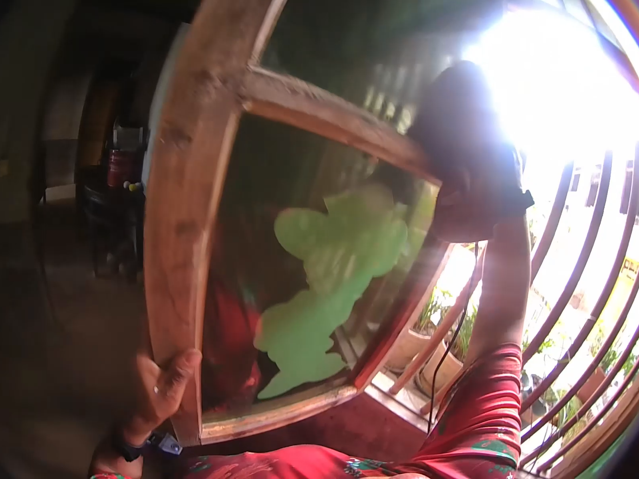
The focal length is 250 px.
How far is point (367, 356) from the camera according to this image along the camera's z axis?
19.26 inches

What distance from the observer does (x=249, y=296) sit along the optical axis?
45.5cm

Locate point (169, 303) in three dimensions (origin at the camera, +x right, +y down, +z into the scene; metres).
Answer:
(-0.111, 0.048, 0.155)

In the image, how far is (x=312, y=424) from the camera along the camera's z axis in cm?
66.9

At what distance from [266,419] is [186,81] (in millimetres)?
501

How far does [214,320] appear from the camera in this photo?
379mm

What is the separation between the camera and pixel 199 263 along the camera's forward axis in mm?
157

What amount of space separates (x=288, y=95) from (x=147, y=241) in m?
0.129

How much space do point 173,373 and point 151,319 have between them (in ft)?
0.209

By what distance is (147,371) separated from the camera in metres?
0.159

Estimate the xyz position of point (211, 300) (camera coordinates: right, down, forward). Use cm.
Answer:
(-18.4, 10.5, 38.3)

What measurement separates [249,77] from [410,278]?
0.412 m

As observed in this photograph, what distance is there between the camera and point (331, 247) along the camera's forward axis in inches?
10.18

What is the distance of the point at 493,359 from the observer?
193 millimetres

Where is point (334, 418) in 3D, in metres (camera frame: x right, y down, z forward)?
(0.054, 0.547, 0.609)

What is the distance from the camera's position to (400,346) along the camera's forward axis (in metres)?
0.686
